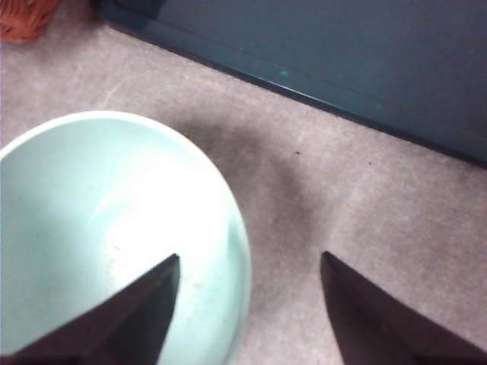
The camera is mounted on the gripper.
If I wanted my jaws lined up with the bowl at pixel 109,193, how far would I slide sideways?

Approximately 2.8 inches left.

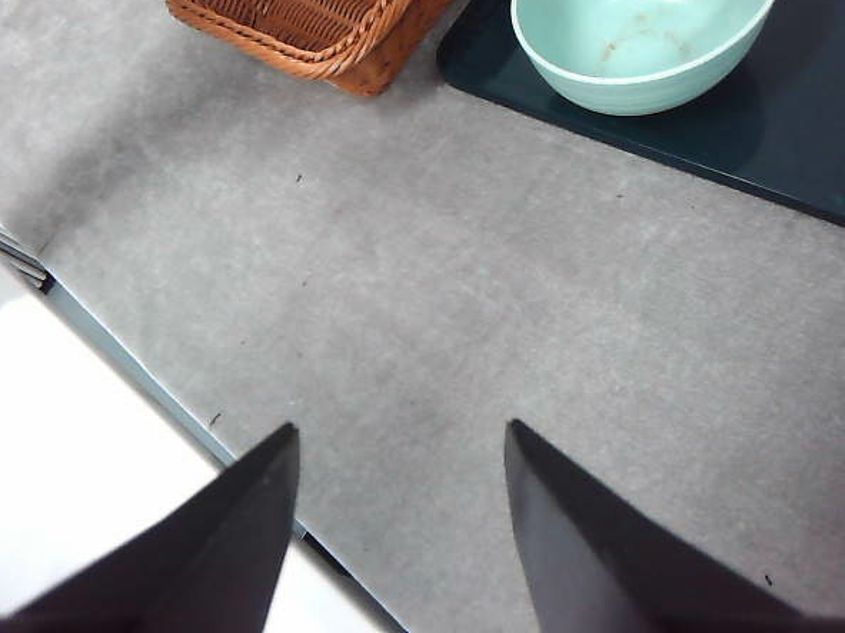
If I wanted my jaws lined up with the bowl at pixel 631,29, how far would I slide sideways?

Approximately 5.0 inches right.

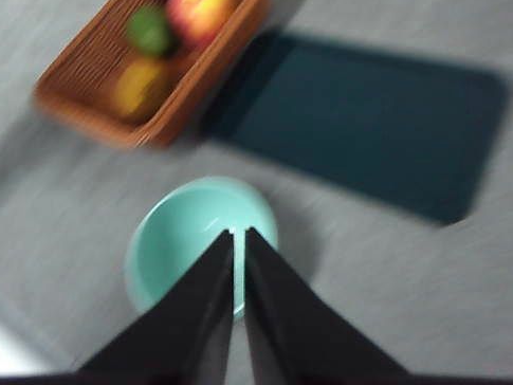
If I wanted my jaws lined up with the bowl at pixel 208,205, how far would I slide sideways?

Approximately 1.0 inches left.

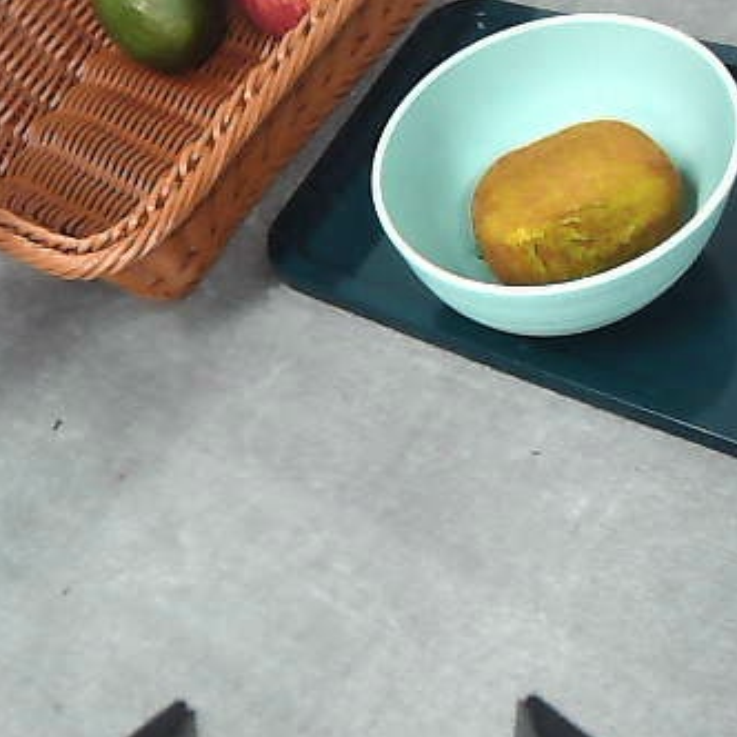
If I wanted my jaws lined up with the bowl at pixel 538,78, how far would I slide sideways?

Approximately 2.7 inches right.

